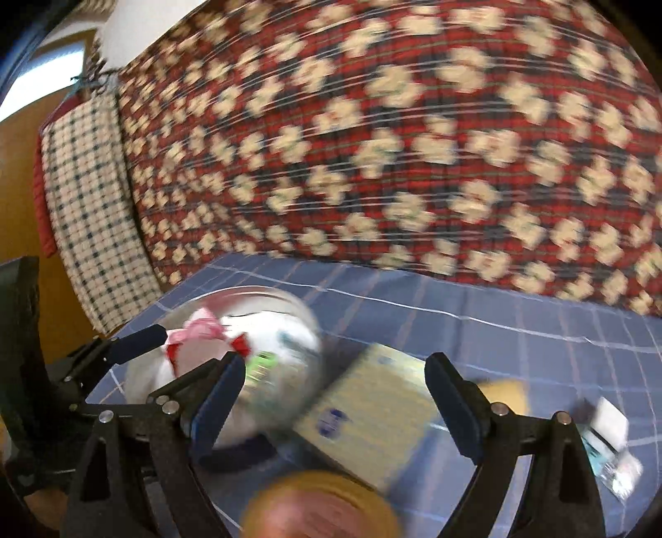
What is the depth value of the pink toy near <199, 327>?
A) 63.0 centimetres B) 32.5 centimetres
B)
Which one is more in the foreground, the surface at <325, 142> or the yellow tissue pack near <372, 410>?
A) the yellow tissue pack near <372, 410> B) the surface at <325, 142>
A)
I'd like to know how much farther the surface at <478, 177> is than the surface at <399, 495> from where the camera is.
A) 45.1 centimetres B) 26.2 centimetres C) 15.3 centimetres D) 8.9 centimetres
C)
